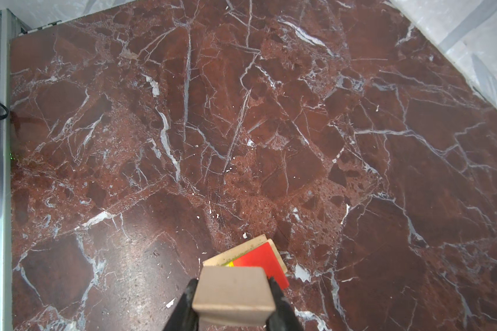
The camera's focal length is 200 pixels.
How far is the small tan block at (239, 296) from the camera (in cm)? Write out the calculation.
Real size ~ 3.0 cm
Opposite edges: (194, 295), (272, 297)
Size in the image = sqrt((272 - 194)**2 + (297 - 295)**2) = 78 px
Depth = focal length * real size / size in the image = 200 * 3.0 / 78 = 7.7 cm
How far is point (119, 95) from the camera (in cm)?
32.9
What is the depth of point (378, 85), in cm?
31.7
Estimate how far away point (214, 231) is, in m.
0.255
